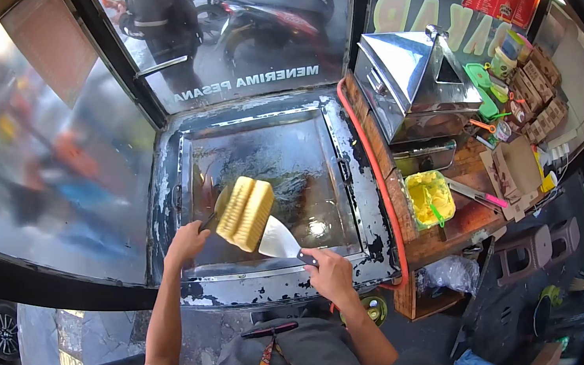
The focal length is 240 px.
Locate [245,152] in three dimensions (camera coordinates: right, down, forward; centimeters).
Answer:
(-15.5, -10.0, 78.8)

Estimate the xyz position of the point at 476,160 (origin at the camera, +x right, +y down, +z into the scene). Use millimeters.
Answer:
(729, -66, 741)

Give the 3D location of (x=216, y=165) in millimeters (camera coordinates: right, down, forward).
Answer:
(-247, -55, 764)

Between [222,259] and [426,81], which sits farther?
[222,259]

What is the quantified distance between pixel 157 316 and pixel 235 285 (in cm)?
26.4

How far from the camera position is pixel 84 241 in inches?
32.92

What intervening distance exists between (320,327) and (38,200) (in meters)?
1.40

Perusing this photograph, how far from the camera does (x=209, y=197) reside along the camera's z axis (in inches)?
28.51

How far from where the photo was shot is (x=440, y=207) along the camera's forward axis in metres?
0.58

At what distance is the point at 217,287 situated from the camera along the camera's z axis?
1.940 ft

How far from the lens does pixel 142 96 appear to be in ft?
2.11

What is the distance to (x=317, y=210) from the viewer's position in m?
0.70

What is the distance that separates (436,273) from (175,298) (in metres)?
0.81

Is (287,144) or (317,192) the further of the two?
(287,144)

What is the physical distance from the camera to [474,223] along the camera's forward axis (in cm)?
61.7

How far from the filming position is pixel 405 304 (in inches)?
27.09

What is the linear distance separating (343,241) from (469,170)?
22.20 inches

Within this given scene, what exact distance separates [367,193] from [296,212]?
0.713ft

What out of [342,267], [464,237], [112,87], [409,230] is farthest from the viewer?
[112,87]

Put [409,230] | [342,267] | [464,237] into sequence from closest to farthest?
[342,267] → [409,230] → [464,237]

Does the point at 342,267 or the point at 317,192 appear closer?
the point at 342,267

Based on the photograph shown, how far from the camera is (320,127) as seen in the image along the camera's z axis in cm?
81.6

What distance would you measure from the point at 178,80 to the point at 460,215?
1.27 metres
